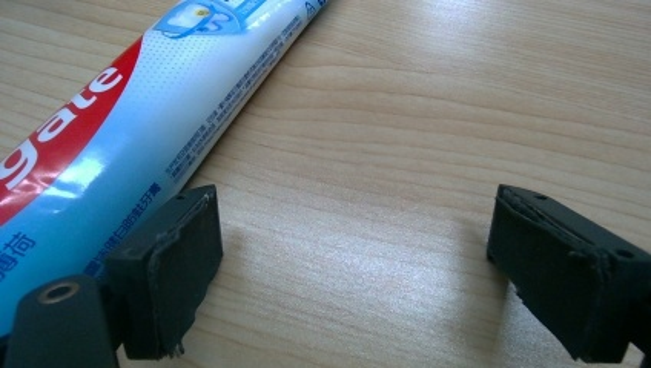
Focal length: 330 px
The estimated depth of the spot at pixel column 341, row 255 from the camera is 4.1 in.
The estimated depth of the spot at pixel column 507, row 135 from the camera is 4.9 in.
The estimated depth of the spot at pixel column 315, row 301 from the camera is 3.9 in.
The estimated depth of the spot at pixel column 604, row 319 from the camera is 2.3 in.
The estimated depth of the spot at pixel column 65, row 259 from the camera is 3.0 in.
